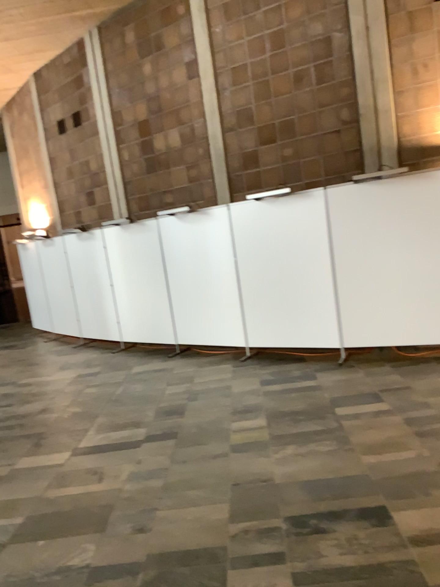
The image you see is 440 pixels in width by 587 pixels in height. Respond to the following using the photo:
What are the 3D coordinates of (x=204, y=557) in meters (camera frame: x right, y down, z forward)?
(-0.08, 1.39, 2.49)

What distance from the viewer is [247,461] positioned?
11.2 ft

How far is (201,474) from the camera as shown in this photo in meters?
3.32

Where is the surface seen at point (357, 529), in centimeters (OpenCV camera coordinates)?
(73, 128, 256)

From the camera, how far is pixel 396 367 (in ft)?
16.3

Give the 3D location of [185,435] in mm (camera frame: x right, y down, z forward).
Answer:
(-274, 1222, 3982)

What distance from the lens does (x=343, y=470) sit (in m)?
3.15

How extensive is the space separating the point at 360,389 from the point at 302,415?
2.38 ft

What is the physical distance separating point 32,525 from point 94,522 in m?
0.42

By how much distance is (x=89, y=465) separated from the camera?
371cm

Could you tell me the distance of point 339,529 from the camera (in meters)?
2.58

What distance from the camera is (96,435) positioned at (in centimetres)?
425

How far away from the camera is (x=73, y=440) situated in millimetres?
4227

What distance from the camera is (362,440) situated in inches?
138
